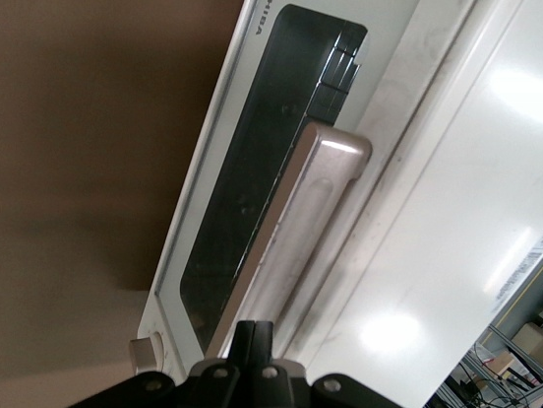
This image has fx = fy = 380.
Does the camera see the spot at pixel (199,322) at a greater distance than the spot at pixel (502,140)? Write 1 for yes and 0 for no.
1
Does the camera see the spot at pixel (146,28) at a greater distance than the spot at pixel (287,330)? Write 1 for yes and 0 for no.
1
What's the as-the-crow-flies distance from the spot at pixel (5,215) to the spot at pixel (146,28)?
Approximately 17.0 centimeters.
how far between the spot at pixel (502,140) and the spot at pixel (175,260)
Approximately 24.6 centimeters.
